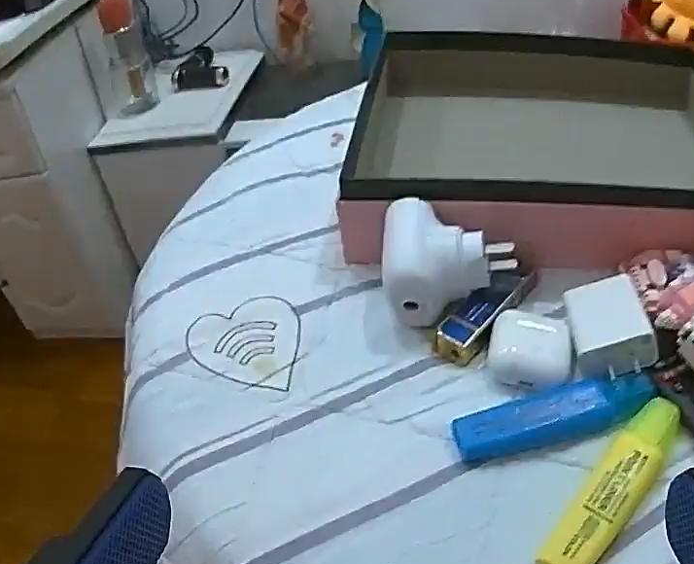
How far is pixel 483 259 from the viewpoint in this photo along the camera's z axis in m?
0.300

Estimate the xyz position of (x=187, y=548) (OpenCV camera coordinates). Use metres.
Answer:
(-0.078, 0.124, 0.256)

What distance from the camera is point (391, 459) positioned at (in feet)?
0.865

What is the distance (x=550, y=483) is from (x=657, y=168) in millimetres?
278

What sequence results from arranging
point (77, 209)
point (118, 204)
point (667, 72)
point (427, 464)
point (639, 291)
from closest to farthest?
1. point (427, 464)
2. point (639, 291)
3. point (667, 72)
4. point (77, 209)
5. point (118, 204)

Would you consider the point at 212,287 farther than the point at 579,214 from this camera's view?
Yes

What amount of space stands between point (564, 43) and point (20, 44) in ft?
2.976

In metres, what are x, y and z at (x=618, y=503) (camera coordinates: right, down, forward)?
(0.112, 0.093, 0.220)

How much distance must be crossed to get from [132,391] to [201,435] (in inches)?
2.42

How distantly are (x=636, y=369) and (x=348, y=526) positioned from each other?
0.515ft

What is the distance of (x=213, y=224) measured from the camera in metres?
0.407

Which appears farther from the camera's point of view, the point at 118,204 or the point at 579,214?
the point at 118,204

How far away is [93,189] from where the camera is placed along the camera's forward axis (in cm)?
118.7

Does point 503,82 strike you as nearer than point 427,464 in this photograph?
No

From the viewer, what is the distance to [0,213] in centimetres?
108.4

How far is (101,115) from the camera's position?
118.9 cm

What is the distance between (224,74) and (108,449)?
81.8 cm

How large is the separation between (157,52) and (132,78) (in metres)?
0.246

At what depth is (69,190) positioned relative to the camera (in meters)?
1.096

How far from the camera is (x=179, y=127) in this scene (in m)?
1.127

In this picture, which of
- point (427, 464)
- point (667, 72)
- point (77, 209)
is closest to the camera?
point (427, 464)

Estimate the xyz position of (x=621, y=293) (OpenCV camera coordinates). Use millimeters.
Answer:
(141, 5, 286)

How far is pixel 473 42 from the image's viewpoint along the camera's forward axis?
480mm
